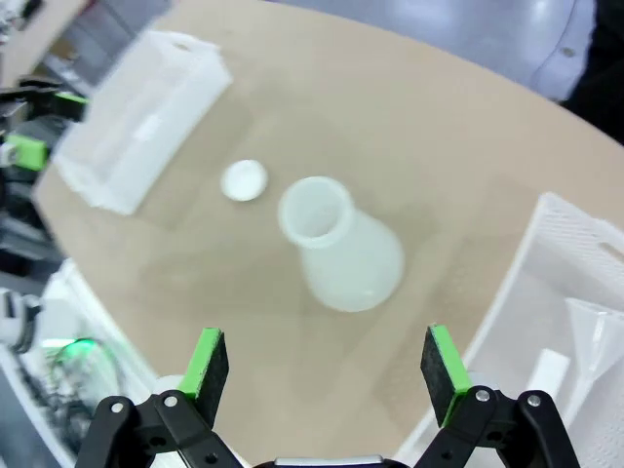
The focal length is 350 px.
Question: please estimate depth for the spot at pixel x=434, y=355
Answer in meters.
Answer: It's about 0.119 m away.

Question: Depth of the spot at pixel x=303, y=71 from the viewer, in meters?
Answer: 0.480 m.

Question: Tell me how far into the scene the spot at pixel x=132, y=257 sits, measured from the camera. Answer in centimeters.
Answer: Its depth is about 46.9 cm.

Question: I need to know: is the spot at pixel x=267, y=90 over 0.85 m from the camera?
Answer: No

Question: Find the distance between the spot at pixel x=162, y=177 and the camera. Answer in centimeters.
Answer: 49.2 cm, roughly.

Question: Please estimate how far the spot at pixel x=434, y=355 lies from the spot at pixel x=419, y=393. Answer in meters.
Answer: Around 0.244 m, point to point.

